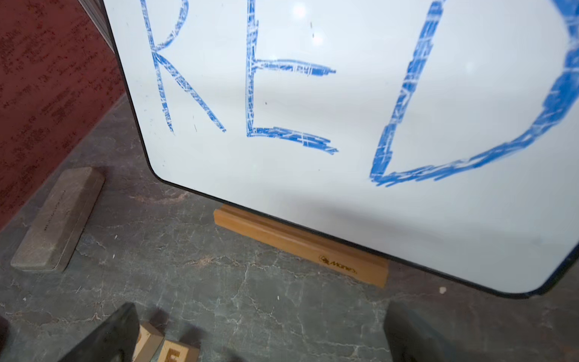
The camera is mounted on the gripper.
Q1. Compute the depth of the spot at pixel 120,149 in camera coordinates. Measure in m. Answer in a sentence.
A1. In camera coordinates, the spot at pixel 120,149 has a depth of 0.462 meters.

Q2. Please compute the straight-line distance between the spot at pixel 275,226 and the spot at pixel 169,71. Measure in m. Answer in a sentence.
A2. The spot at pixel 275,226 and the spot at pixel 169,71 are 0.189 meters apart.

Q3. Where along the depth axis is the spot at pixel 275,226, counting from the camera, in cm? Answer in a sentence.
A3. Looking through the camera, the spot at pixel 275,226 is about 28.4 centimeters away.

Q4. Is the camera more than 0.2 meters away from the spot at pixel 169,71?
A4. yes

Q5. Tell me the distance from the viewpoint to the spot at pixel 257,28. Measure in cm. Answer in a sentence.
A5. Relative to the camera, the spot at pixel 257,28 sits at a depth of 19.4 centimeters.

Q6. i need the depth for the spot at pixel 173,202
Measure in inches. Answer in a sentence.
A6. The z-distance from the camera to the spot at pixel 173,202 is 15.0 inches.

